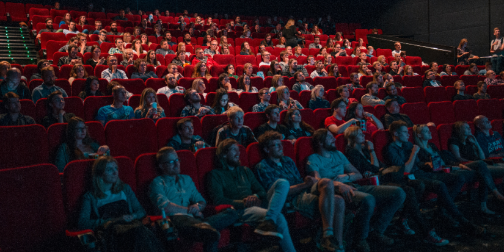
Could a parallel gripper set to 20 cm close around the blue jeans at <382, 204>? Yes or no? no
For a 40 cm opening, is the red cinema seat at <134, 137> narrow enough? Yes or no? no
